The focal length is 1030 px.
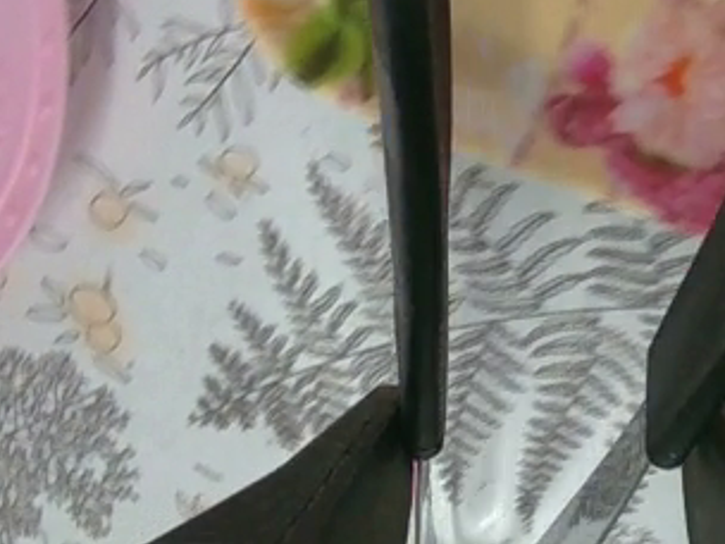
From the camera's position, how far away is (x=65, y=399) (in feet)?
0.864

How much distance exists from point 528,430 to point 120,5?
125mm

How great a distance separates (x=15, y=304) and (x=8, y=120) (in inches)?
1.96

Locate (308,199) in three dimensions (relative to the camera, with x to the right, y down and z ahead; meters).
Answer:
(-0.011, -0.016, 0.228)

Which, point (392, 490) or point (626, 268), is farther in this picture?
point (626, 268)

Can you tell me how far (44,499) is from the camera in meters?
0.275

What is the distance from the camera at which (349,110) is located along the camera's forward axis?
21.9 centimetres

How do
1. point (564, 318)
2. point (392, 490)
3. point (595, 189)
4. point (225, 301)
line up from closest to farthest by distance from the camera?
point (392, 490) → point (595, 189) → point (564, 318) → point (225, 301)

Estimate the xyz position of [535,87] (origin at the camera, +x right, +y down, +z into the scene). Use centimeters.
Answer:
(3.4, -3.6, 20.1)

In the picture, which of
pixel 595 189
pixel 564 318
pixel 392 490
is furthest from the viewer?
pixel 564 318

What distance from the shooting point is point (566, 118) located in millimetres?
200

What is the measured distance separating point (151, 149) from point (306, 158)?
0.116ft

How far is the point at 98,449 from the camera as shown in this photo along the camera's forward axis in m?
0.265

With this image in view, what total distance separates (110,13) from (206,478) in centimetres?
10.9

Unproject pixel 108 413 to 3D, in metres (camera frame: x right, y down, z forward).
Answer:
(-0.059, 0.034, 0.261)

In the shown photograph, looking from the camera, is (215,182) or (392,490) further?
(215,182)

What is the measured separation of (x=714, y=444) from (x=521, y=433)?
4.48 inches

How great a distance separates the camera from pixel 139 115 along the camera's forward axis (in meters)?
0.234

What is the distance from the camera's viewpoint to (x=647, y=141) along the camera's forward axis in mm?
197

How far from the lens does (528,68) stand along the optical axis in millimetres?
200

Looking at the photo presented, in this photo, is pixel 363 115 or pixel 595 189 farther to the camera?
pixel 363 115

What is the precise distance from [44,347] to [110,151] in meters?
0.053

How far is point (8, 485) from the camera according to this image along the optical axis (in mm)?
277
